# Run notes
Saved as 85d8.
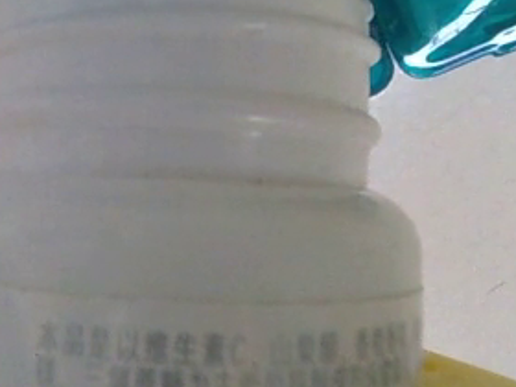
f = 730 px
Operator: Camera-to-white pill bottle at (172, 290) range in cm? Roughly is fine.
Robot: Its depth is about 6 cm.
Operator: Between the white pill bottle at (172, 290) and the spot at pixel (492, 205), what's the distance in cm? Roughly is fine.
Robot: Roughly 9 cm in a straight line.
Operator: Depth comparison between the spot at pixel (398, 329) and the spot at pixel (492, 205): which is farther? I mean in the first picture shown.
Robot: It's the spot at pixel (492, 205).
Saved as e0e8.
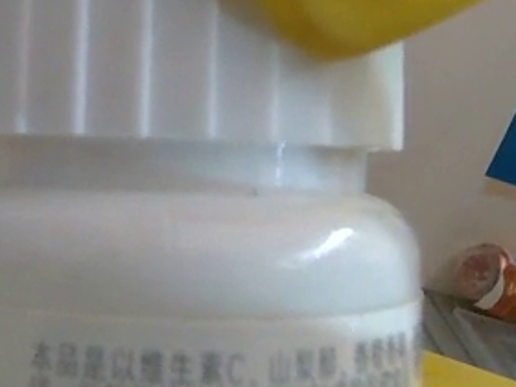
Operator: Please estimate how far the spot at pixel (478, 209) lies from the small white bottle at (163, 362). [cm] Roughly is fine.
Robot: Best guess: 70 cm.
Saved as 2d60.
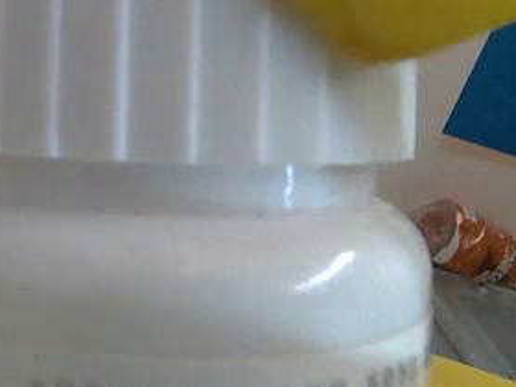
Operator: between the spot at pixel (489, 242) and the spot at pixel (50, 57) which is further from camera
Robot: The spot at pixel (489, 242) is deeper.
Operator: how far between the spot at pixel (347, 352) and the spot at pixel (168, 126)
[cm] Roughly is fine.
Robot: Looks like 2 cm.
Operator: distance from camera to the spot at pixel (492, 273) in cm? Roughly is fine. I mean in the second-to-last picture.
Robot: That's 70 cm.
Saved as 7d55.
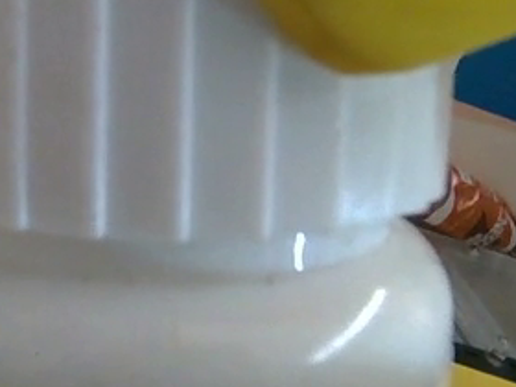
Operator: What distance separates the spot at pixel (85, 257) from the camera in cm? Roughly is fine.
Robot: It's roughly 6 cm from the lens.
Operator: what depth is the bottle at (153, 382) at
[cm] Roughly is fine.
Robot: 6 cm or so.
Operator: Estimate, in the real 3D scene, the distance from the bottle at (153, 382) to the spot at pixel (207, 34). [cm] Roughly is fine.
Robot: Around 3 cm.
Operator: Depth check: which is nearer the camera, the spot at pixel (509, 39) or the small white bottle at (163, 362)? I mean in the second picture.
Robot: The small white bottle at (163, 362), I think.
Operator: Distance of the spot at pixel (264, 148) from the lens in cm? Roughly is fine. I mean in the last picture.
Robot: Roughly 6 cm from the viewpoint.
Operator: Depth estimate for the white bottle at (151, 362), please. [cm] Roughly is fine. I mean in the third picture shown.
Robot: Estimated at 5 cm.
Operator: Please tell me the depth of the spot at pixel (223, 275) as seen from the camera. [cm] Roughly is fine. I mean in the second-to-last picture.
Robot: Estimated at 5 cm.
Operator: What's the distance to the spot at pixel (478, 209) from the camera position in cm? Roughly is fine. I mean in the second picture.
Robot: Estimated at 72 cm.
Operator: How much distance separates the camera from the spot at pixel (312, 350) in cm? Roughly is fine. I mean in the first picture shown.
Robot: Its depth is about 6 cm.
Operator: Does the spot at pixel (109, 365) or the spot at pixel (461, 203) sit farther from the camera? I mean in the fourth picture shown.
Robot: That would be the spot at pixel (461, 203).
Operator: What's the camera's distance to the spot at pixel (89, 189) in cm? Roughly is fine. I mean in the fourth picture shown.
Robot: I'd say 5 cm.
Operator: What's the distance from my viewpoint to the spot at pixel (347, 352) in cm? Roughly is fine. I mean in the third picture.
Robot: Its depth is about 5 cm.
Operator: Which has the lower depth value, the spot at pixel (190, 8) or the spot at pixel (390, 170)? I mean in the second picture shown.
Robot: Should be the spot at pixel (190, 8).
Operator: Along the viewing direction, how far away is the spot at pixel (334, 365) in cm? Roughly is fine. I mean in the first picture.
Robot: Looks like 7 cm.
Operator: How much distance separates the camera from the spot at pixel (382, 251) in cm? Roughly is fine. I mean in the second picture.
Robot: The spot at pixel (382, 251) sits about 6 cm away.
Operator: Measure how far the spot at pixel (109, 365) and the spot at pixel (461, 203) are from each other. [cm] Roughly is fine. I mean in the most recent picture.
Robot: They're about 68 cm apart.
